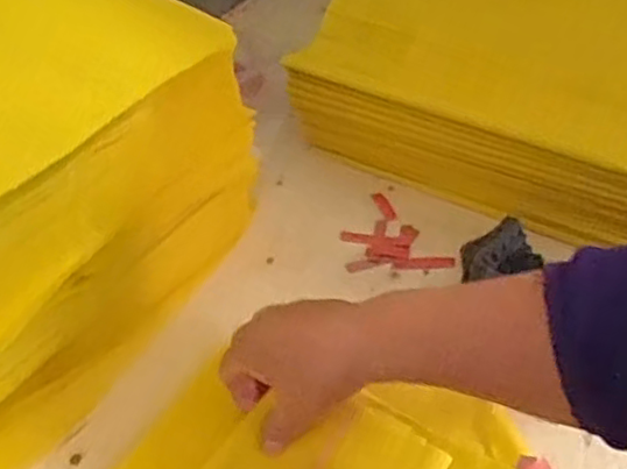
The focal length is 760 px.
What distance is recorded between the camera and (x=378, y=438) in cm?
48.5

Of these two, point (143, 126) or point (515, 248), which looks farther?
point (515, 248)

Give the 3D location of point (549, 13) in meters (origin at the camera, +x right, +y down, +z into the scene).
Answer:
(0.226, -0.212, 0.720)

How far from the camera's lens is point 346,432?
1.615ft

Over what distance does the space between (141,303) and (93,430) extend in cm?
9.7

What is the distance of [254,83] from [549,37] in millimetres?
297

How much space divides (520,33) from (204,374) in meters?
0.459

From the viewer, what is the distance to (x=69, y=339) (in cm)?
53.5

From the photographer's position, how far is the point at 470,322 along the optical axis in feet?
1.245

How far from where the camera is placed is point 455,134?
623 mm

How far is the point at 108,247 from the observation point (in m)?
0.530

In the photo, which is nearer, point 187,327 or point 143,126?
point 143,126

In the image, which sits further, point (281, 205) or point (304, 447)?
point (281, 205)

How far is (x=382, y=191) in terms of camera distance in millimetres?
702

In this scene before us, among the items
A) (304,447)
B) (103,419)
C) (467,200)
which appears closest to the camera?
(304,447)

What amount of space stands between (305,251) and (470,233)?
0.141m

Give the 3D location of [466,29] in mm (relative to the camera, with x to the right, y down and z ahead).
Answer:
(150, -200, 734)

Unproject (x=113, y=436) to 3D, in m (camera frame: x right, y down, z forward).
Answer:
(-0.140, 0.142, 0.539)

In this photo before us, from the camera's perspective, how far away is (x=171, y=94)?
48.9 cm

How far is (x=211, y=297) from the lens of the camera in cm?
62.8

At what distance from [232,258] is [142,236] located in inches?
4.41

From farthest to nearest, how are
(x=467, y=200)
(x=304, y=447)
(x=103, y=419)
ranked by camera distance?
(x=467, y=200), (x=103, y=419), (x=304, y=447)

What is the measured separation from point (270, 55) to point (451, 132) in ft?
1.017
